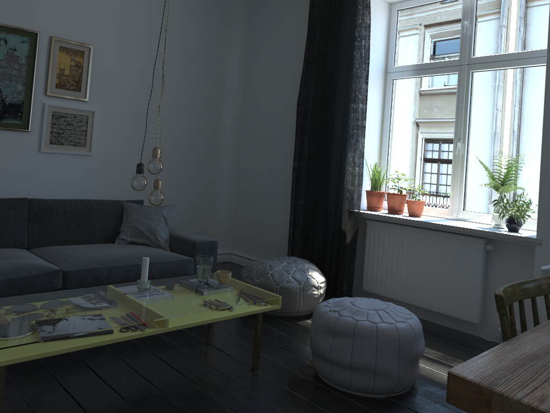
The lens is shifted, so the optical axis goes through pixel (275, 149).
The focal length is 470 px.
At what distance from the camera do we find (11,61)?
3734 mm

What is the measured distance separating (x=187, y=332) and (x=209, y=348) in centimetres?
30

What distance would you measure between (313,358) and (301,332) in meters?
0.62

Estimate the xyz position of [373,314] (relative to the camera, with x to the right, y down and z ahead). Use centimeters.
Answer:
(51, 85, 245)

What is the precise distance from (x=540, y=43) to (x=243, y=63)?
9.68 ft

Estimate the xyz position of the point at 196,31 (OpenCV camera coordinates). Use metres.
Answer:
(-0.82, -1.23, 4.90)

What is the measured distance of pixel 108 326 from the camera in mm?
9769

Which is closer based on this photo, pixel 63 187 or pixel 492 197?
pixel 492 197

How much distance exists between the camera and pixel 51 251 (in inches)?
132

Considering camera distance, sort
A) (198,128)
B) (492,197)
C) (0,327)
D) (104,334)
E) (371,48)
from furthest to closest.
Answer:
(0,327)
(198,128)
(371,48)
(492,197)
(104,334)

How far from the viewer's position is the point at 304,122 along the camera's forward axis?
14.5ft

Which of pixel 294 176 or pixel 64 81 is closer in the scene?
pixel 64 81

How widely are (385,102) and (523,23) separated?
133cm

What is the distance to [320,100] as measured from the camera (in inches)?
169

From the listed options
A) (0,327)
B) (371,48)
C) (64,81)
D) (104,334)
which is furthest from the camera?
(0,327)

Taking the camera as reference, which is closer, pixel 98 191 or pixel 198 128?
pixel 98 191

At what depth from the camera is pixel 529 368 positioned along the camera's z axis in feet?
3.26

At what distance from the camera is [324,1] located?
4369 millimetres

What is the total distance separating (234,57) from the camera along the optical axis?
5.25m

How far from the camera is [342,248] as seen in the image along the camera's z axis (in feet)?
13.2

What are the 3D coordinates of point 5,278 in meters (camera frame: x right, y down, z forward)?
(-1.54, 0.73, 2.70)

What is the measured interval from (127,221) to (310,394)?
2168 millimetres

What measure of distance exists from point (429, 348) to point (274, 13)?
3563 millimetres
